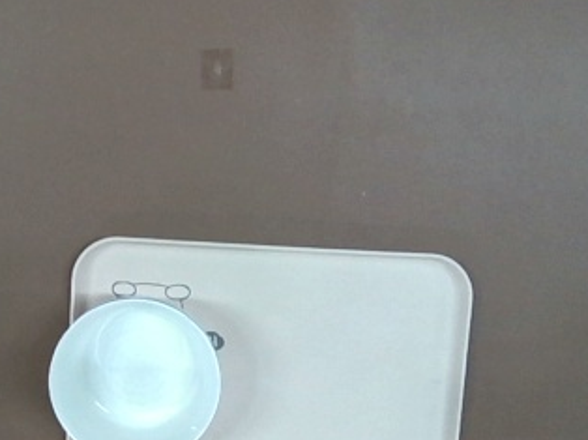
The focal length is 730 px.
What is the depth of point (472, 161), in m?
0.554
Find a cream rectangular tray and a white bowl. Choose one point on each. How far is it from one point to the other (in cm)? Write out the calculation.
Cream rectangular tray: at (343, 354), depth ≈ 56.4 cm
White bowl: at (135, 373), depth ≈ 54.5 cm
Offset in the image plane ≈ 16.0 cm
Depth offset = 56.4 − 54.5 = 1.9 cm
Straight-line distance = √(offset in the image plane² + depth offset²) = √(16.0² + 1.9²) = 16.1 cm
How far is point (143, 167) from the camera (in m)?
0.546
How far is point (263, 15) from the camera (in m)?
0.537
